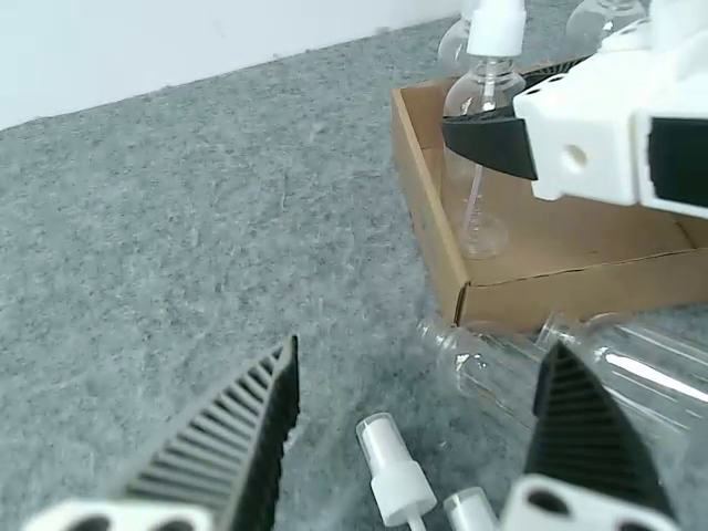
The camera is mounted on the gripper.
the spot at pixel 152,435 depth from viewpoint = 23.5cm.
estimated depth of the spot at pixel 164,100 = 41.3cm.
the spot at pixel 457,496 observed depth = 20.6cm.
